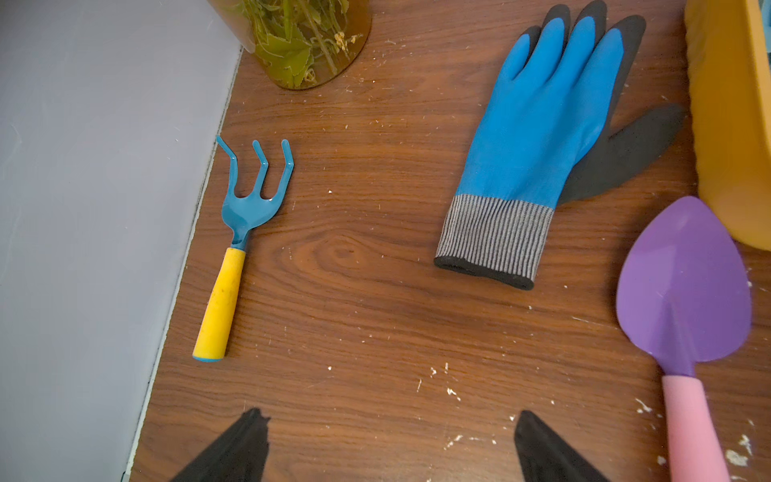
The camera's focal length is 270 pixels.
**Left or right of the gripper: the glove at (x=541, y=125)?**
It's right for the glove at (x=541, y=125).

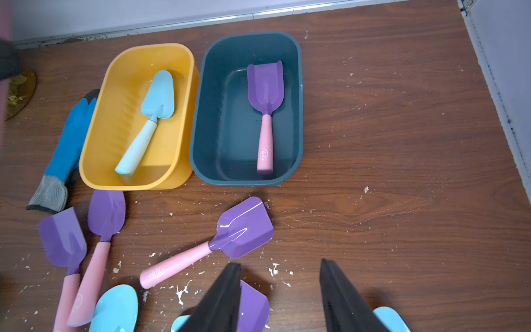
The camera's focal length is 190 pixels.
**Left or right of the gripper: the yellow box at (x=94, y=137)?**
It's left for the yellow box at (x=94, y=137).

